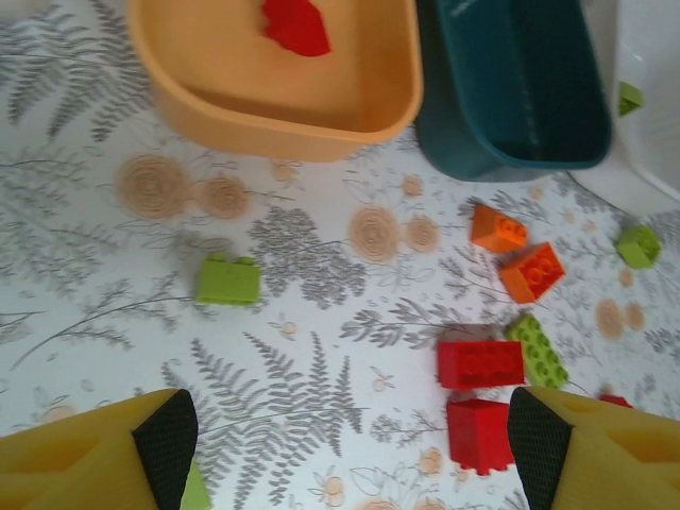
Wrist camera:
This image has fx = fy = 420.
A speaker who always confuses left and right asks for 'the left one' of the red lego near <471, 366> and the green lego near <639, 244> in this picture. Which do they actually want, the red lego near <471, 366> or the green lego near <639, 244>? the green lego
Would it be a mistake to describe the orange lego near <496, 233> as being to the right of the green lego near <639, 244> in this photo? yes
